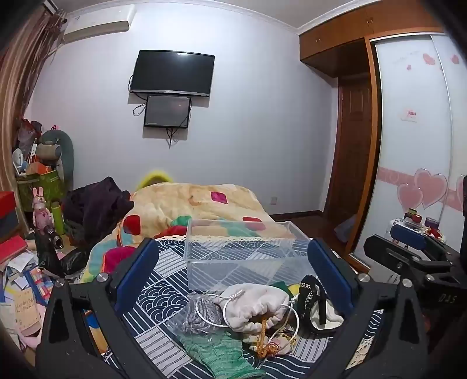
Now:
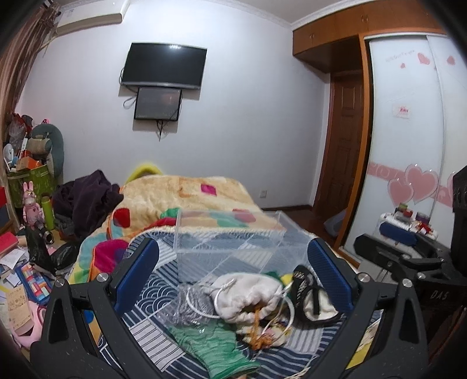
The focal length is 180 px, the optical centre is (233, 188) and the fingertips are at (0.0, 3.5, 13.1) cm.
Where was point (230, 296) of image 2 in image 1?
[238, 306]
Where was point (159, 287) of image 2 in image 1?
[169, 295]
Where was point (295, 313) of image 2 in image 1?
[301, 322]
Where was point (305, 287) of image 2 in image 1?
[313, 297]
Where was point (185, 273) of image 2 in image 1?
[195, 282]
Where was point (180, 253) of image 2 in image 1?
[190, 262]
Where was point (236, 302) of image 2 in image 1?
[244, 313]
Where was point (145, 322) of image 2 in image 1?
[154, 329]
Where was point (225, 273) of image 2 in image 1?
[234, 283]
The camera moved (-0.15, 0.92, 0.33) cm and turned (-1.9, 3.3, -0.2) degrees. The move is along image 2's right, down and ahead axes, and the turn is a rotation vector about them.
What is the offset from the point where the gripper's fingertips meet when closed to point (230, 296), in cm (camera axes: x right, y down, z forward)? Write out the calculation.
Same point in image 1: (238, 306)
Lens distortion: too large to triangulate
Depth by eye ≈ 19.0 cm
Right of the camera ≈ -0.4 cm
Down from the camera ≈ 13.1 cm
Offset = (right, down, depth) - fingertips = (-0.4, 13.1, 19.0) - (0.0, 3.5, 13.1) = (-0.4, 9.6, 5.9) cm
Between the fingers? no
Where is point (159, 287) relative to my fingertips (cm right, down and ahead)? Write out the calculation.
Same point in image 1: (169, 295)
Lens distortion: too large to triangulate
Depth by eye ≈ 23.9 cm
Right of the camera ≈ -11.9 cm
Down from the camera ≈ 15.8 cm
Offset = (right, down, depth) - fingertips = (-11.9, 15.8, 23.9) - (0.0, 3.5, 13.1) = (-11.9, 12.3, 10.8) cm
Between the fingers? no
